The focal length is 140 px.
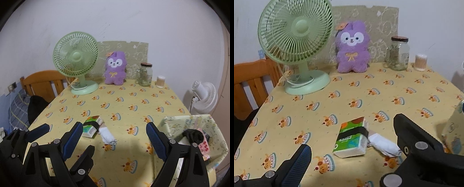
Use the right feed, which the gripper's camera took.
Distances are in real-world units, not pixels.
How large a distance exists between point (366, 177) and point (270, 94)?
1.461 feet

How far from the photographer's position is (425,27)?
1.903 ft

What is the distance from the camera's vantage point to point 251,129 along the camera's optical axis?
0.301 metres

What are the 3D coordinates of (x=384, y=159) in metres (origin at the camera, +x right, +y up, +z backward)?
(0.061, -0.115, -0.215)

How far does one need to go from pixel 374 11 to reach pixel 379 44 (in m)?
0.168

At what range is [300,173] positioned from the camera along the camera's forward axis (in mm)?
86

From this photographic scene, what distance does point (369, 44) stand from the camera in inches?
24.55

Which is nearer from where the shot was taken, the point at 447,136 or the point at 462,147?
the point at 462,147

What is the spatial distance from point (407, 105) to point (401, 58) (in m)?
0.270

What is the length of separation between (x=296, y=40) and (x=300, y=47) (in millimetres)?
23

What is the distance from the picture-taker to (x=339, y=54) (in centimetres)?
54.5

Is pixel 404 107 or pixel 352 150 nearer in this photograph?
pixel 352 150

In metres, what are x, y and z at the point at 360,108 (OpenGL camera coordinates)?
(0.029, -0.038, -0.353)

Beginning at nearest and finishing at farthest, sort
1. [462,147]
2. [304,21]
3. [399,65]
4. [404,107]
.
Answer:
1. [462,147]
2. [304,21]
3. [404,107]
4. [399,65]

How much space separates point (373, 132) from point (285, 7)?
0.365 m

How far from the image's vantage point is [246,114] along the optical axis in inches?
28.16

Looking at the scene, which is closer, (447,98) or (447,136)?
(447,136)

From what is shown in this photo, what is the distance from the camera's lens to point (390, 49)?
1.802 ft

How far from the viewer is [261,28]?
0.268 m

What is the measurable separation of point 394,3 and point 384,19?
0.100 meters

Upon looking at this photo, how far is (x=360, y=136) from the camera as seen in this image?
0.711ft

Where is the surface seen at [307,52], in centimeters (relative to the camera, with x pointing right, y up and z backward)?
(-11.9, 11.7, -37.2)

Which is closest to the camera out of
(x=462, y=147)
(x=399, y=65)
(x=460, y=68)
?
(x=462, y=147)
